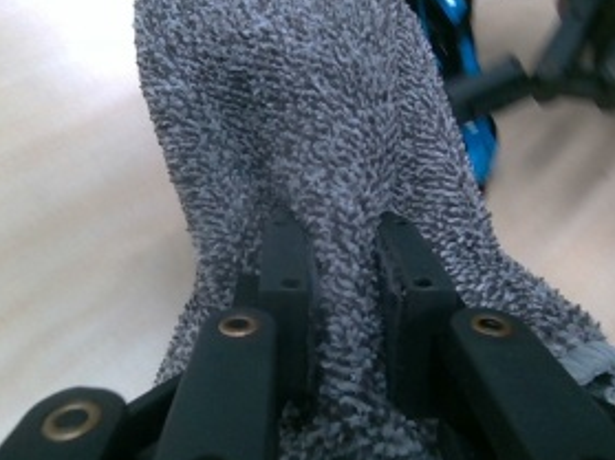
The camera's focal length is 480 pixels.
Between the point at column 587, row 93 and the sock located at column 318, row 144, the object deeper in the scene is the point at column 587, row 93.
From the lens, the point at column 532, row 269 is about 21 centimeters away.
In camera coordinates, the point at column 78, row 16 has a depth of 26 centimeters.
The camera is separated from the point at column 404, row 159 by 9 centimeters.
